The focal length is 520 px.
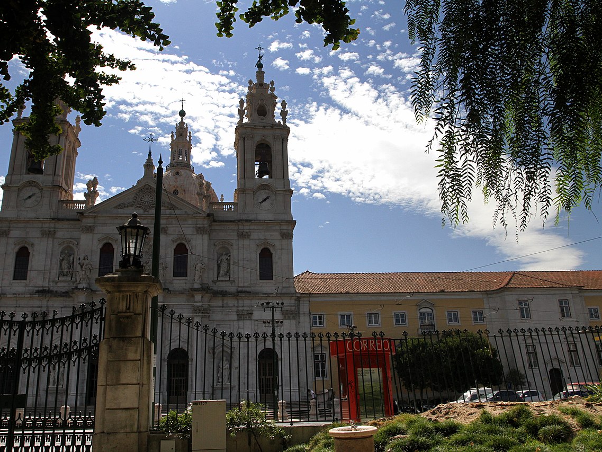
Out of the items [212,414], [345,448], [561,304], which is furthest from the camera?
[561,304]

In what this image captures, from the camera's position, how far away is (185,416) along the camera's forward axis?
9.81 metres

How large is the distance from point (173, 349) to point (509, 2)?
29810 millimetres

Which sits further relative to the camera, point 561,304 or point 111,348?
point 561,304

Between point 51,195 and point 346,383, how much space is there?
92.9 ft

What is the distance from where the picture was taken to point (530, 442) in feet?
26.1

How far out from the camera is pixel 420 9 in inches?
187

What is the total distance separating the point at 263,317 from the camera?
33571mm

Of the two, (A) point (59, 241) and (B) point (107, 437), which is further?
(A) point (59, 241)

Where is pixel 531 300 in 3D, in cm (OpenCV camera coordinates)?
(1795, 582, 4062)

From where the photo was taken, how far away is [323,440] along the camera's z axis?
9.52m

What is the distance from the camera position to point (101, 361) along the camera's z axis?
325 inches

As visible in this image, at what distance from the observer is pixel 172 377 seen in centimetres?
3036

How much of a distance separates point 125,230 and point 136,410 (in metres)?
3.02

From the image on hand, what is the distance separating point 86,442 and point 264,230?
26.7 m

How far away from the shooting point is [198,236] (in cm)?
3447

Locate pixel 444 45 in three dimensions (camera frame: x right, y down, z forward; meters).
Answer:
(1.26, -1.58, 4.56)

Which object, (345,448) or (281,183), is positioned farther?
(281,183)

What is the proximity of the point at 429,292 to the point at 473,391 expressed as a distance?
1801cm

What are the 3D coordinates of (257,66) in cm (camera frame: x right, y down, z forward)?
(-342, -1255, 4081)

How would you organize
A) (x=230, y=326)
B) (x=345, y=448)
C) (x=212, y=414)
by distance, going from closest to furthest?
(x=345, y=448), (x=212, y=414), (x=230, y=326)

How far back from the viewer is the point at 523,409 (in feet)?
29.8

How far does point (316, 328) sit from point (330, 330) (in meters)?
1.08
